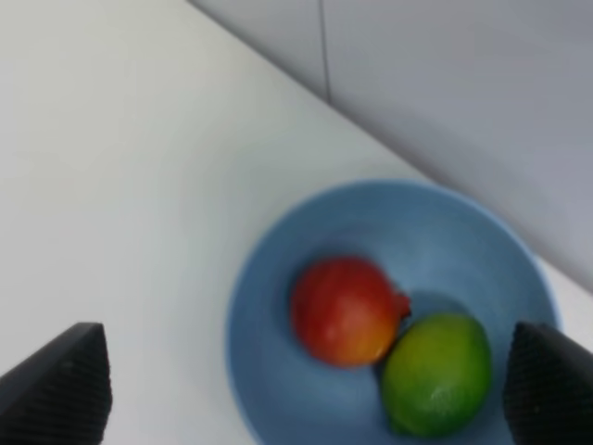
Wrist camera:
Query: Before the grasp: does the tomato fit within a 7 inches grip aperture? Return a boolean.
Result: true
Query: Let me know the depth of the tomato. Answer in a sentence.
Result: It's 14.7 inches away.
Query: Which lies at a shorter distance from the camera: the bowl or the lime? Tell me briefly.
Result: The lime.
